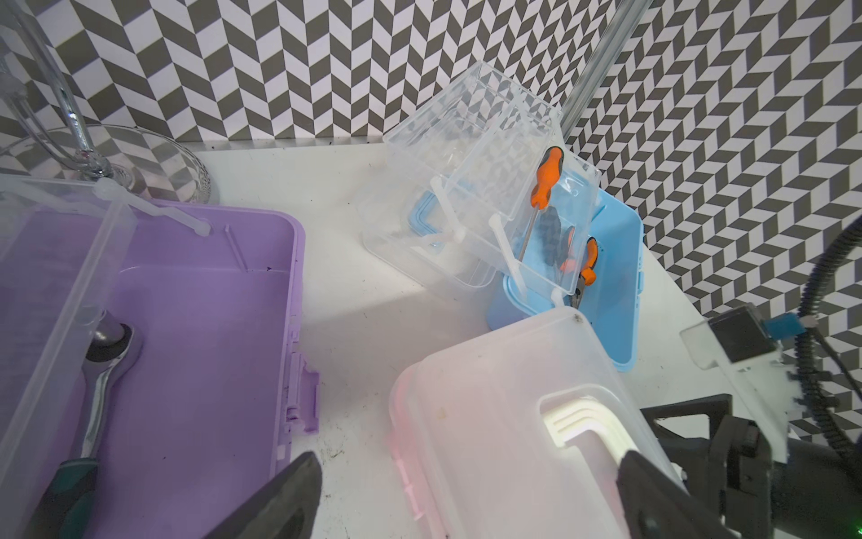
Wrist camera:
[INFO] pre-approach TCP alignment for the screwdriver @ (543, 180) (m; positive means right and down): 0.115, -0.026
[INFO] the blue toolbox @ (615, 280) left/right of gripper: right
[INFO] the purple toolbox @ (200, 327) lateral offset from jaws (m; count right as positive): -0.212
[INFO] the ratchet @ (104, 355) left or right of hand: left
[INFO] approach-axis distance from the jaw tips to the ratchet @ (104, 355) (m): 0.110
